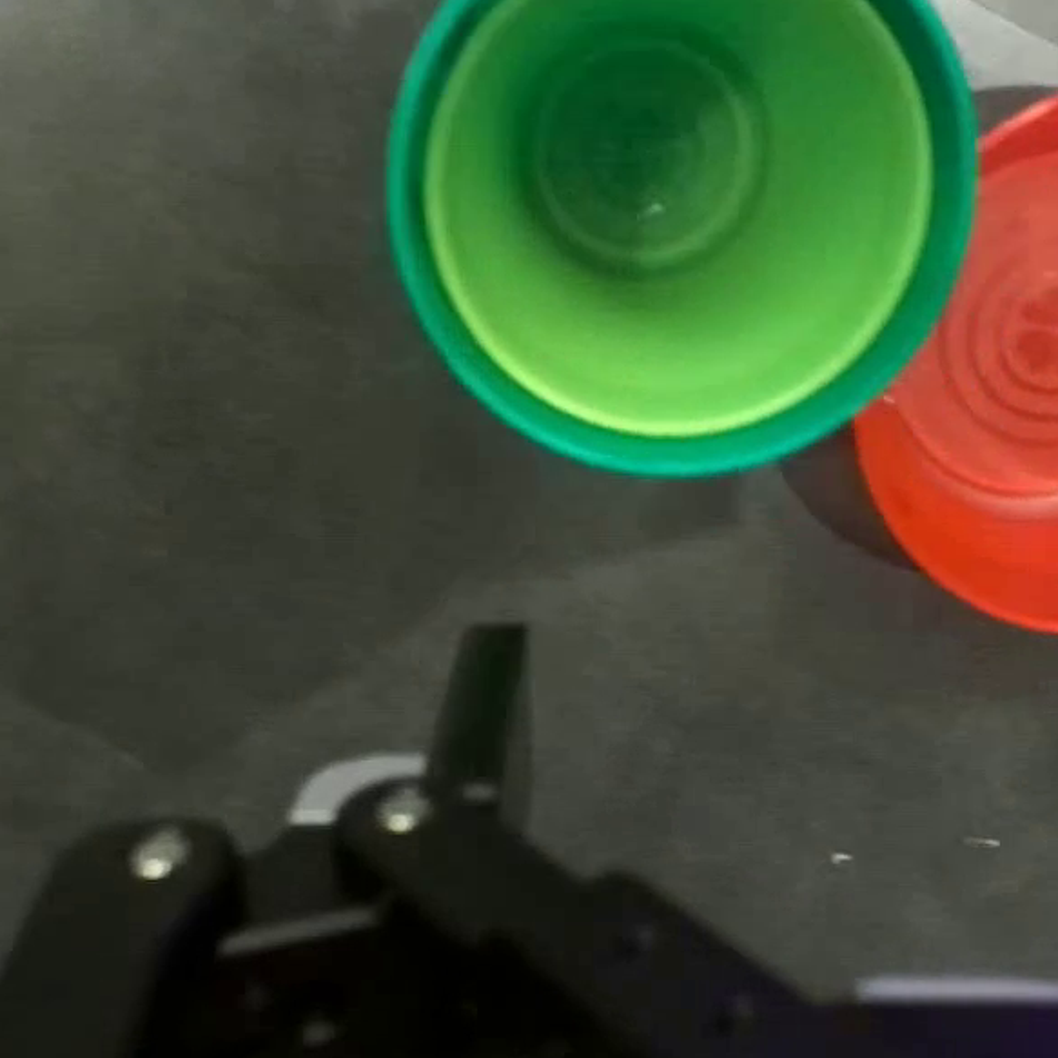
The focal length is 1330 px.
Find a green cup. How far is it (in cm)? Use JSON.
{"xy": [679, 164], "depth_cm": 28.3}
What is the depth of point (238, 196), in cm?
29.8
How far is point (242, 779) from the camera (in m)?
0.343
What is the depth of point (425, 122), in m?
0.191
